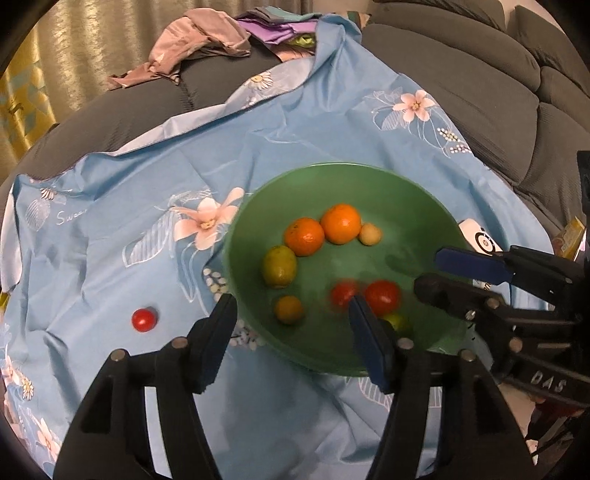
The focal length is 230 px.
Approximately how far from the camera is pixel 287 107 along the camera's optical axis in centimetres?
43.6

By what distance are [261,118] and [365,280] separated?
0.367m

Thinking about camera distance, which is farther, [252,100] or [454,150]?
[252,100]

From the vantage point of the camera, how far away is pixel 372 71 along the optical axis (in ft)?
1.577

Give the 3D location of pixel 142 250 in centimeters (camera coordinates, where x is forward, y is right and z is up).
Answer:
(23.1, -18.7, -1.2)

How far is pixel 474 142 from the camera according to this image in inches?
16.48

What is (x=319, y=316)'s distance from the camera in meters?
0.203

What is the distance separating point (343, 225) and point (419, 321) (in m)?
0.123

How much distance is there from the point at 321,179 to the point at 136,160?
0.417 m

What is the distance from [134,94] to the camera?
33.4 cm

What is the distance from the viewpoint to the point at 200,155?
0.381m

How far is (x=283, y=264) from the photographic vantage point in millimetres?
211

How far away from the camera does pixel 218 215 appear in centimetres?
26.0

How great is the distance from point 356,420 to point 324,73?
2.249 feet

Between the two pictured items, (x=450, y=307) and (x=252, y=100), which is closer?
(x=450, y=307)

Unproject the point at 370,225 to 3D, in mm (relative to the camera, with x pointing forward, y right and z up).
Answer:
(243, 84, 17)

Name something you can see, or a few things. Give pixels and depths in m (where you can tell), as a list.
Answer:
- small pale fruit (370, 233): 0.240 m
- grey sofa (461, 74)
- small brownish fruit (289, 309): 0.191 m
- blue flowery cloth (295, 122): 0.448 m
- yellow-green fruit (278, 267): 0.209 m
- small red tomato (143, 319): 0.186 m

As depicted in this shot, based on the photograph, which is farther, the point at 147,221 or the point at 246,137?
the point at 246,137
